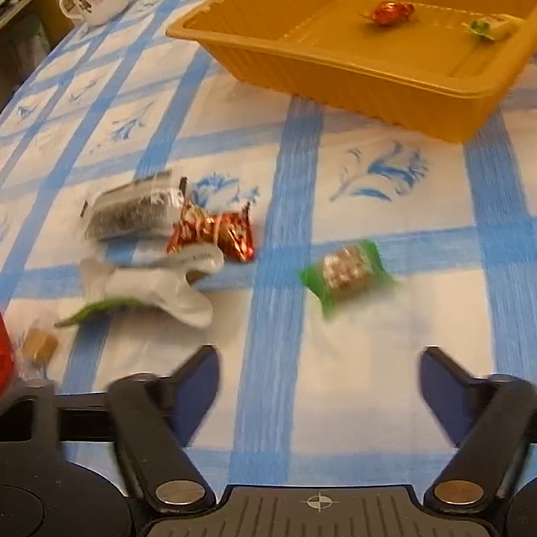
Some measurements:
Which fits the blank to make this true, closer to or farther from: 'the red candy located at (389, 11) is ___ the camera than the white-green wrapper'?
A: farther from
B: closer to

A

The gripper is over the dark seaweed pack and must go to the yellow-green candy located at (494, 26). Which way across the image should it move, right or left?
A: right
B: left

A

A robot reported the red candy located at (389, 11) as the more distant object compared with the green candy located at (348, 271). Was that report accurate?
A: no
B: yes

B

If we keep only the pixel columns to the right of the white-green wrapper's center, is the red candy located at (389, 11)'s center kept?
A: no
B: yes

B

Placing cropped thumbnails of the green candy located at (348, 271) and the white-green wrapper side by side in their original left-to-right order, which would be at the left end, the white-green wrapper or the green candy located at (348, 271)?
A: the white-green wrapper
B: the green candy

A

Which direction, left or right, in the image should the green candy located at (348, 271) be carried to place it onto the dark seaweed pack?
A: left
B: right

A

